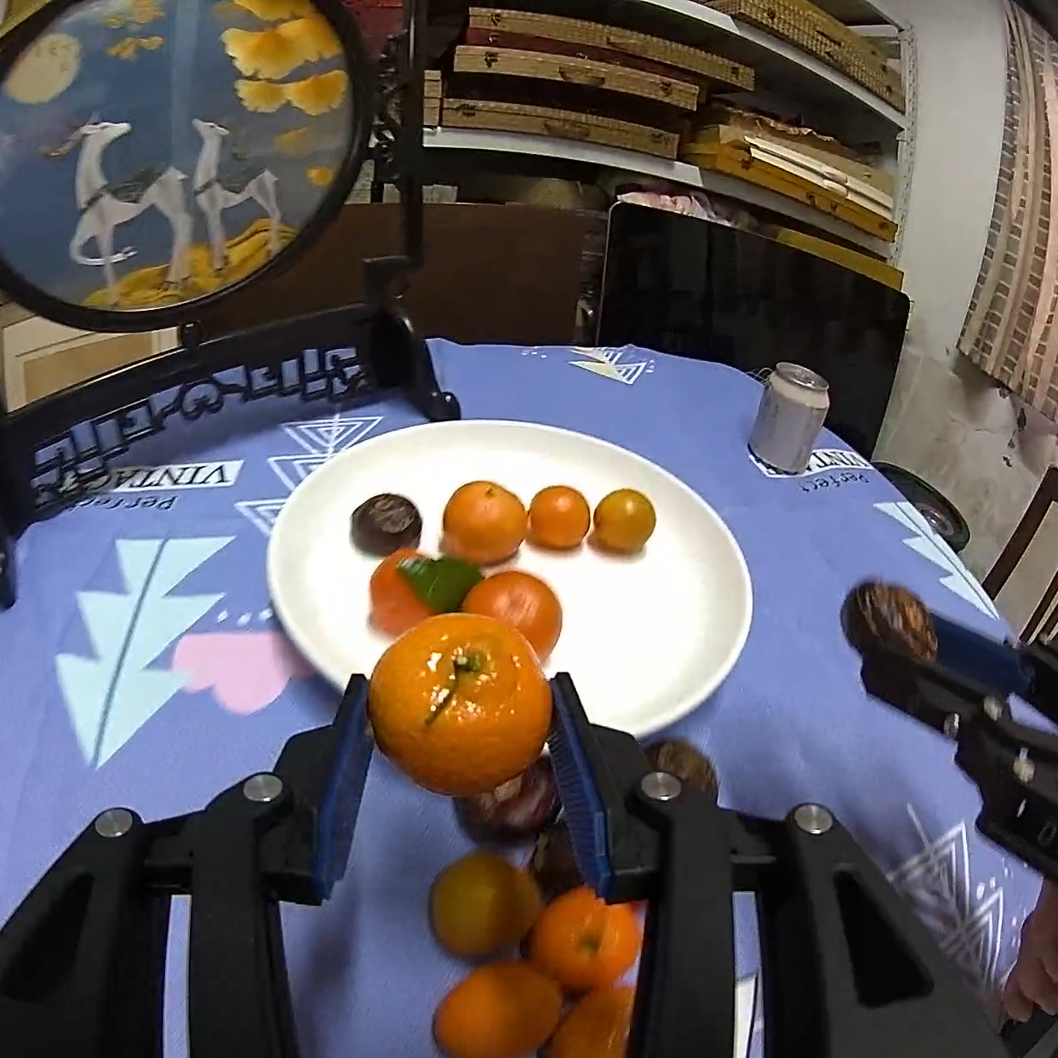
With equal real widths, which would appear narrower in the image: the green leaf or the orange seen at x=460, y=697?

the green leaf

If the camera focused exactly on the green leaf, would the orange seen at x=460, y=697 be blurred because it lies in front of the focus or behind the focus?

in front of the focus

